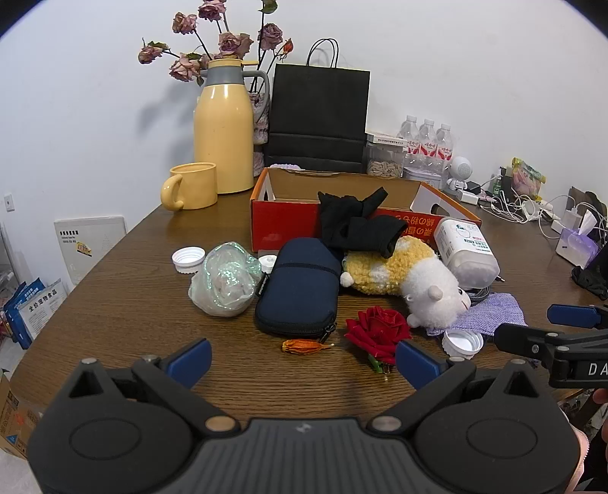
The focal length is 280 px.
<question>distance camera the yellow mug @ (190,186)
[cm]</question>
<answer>~48.1 cm</answer>
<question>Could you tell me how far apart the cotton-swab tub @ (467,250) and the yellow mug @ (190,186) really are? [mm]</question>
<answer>~466 mm</answer>
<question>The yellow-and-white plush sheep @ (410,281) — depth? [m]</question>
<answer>~0.258 m</answer>
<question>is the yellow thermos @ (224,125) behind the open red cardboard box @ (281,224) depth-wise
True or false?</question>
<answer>True</answer>
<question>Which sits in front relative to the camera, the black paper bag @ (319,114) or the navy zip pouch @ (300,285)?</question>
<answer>The navy zip pouch</answer>
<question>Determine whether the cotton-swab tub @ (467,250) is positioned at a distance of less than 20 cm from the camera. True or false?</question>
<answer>False</answer>
